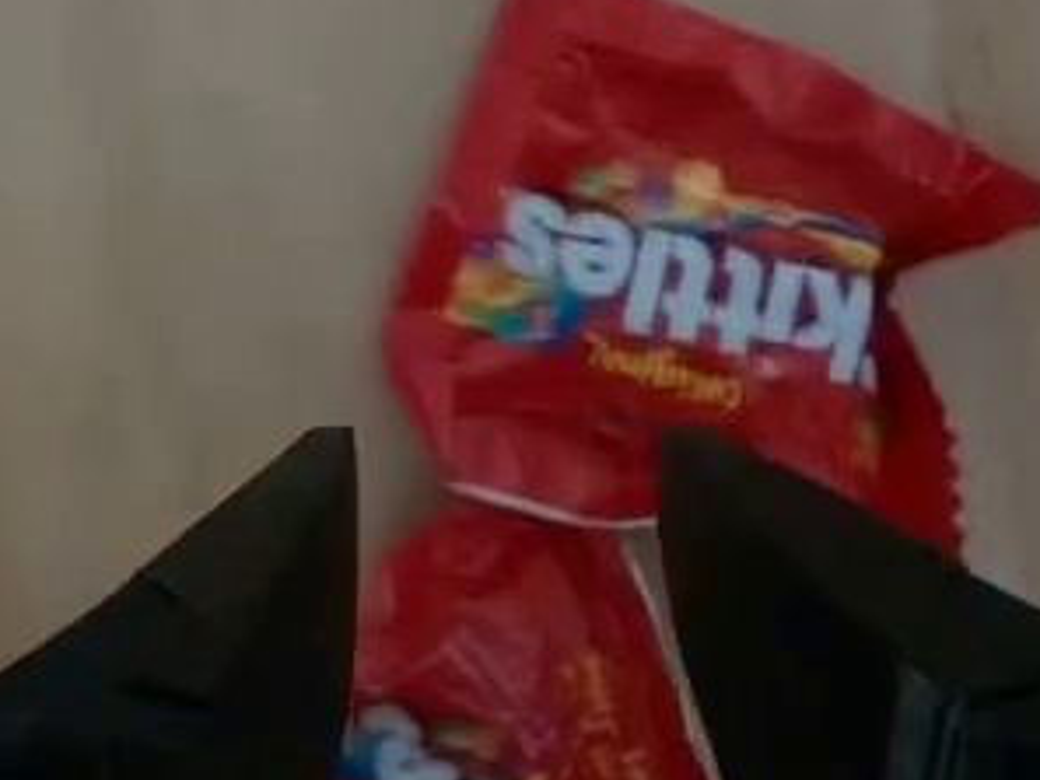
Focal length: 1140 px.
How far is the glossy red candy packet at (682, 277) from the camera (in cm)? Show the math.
Physical size: about 7.0 cm
Endpoints: (429, 197), (912, 351)
Apparent size = sqrt((912 - 429)^2 + (351 - 197)^2) = 507 px
Depth = focal length * physical size / apparent size = 1140 * 7.0 / 507 = 15.7 cm
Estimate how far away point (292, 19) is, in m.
0.152
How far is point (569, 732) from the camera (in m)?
0.140
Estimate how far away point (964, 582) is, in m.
0.071
